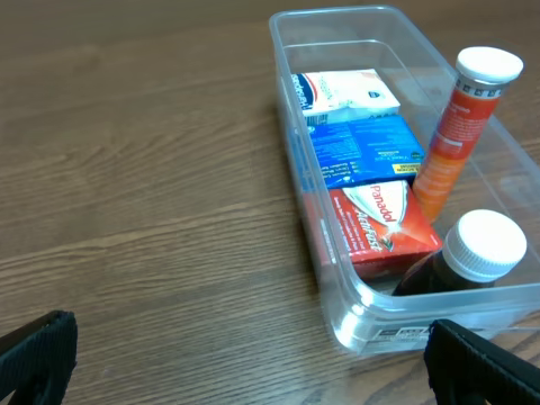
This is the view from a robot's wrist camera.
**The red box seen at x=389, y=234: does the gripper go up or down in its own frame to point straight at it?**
Shift down.

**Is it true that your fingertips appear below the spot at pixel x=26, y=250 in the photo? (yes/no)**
Yes.

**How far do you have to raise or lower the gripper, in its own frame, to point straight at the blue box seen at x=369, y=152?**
Move the gripper 28 millimetres down.

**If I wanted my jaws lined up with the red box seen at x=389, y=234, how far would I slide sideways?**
Around 102 millimetres to the right.

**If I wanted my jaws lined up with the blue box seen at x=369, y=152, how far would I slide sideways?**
Around 104 millimetres to the right.

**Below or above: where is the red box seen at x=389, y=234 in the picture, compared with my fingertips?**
In the picture, the red box seen at x=389, y=234 is above the fingertips.

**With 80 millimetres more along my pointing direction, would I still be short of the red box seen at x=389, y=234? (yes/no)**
Yes.

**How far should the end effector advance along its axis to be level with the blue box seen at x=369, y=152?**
Approx. 235 millimetres.

